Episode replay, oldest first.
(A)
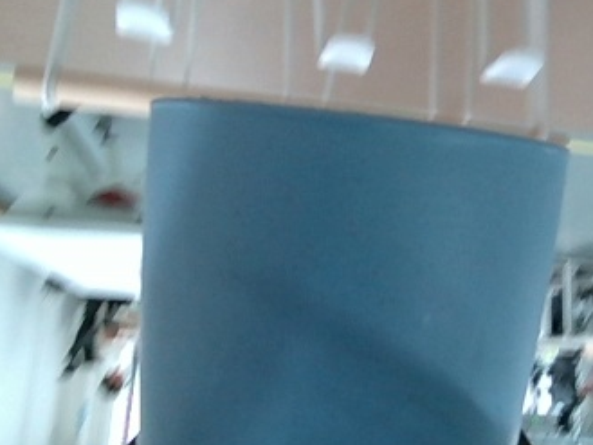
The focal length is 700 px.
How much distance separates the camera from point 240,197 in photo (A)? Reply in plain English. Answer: Maybe 99 mm.
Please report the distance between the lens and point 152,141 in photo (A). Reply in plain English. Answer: Roughly 114 mm.
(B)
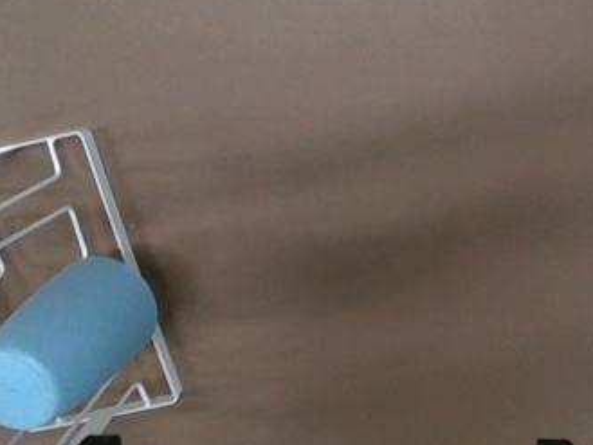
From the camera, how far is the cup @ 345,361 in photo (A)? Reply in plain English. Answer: Roughly 97 mm from the viewpoint.
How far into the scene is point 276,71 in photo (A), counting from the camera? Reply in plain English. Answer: Approximately 678 mm.
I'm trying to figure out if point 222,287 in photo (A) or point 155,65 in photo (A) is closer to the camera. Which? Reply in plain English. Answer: That would be point 222,287 in photo (A).
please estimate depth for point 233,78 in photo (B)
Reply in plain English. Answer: Estimated at 502 mm.
